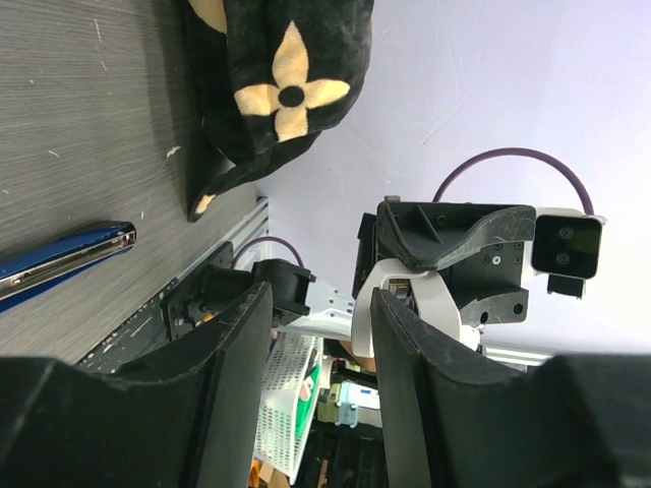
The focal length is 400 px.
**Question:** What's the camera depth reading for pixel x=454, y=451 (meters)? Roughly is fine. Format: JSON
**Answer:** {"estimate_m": 0.06}

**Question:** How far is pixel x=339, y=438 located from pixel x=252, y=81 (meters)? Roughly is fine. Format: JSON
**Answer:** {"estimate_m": 4.76}

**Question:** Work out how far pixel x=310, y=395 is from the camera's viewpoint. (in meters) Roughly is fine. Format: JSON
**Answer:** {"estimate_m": 0.97}

